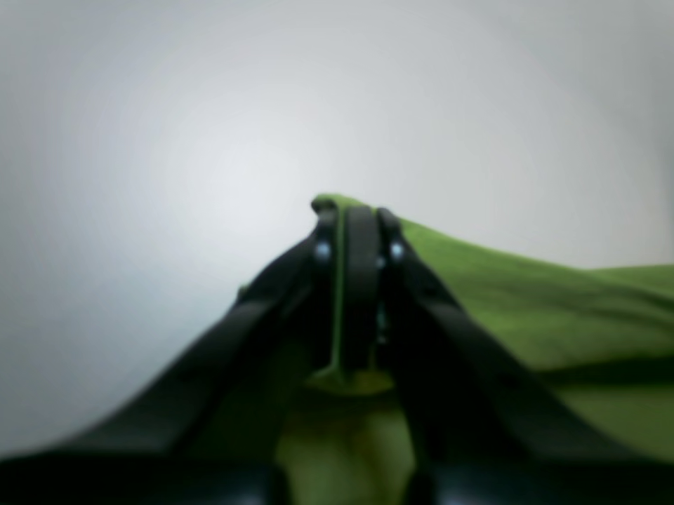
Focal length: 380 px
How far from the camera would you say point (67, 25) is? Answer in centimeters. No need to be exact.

19 centimeters

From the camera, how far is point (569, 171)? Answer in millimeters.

204 millimeters

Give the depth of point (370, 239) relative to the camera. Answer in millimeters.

103 millimeters

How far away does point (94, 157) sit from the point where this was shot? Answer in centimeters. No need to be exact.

17 centimeters

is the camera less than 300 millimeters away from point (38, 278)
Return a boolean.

True

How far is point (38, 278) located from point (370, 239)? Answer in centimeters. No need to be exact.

13 centimeters

